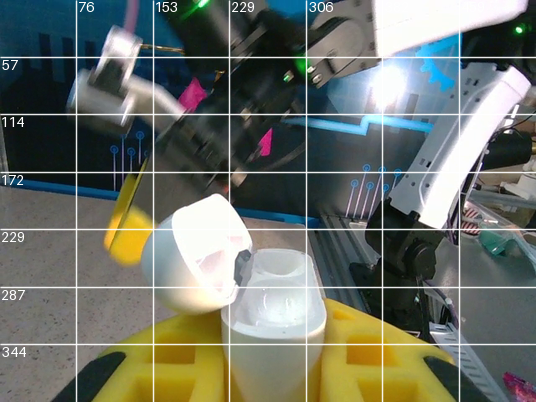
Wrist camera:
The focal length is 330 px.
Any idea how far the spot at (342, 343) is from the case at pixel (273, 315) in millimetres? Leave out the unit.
16
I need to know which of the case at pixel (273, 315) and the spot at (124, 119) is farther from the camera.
spot at (124, 119)
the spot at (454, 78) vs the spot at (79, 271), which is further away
spot at (454, 78)
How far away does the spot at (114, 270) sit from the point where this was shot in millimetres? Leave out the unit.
461
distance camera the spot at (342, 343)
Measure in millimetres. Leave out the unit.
65
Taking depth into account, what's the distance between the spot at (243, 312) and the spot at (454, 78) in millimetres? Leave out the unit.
766
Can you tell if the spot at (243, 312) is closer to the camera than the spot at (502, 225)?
yes
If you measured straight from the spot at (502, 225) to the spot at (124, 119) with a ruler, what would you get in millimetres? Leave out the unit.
974
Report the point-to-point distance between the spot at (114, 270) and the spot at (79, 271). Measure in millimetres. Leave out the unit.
45
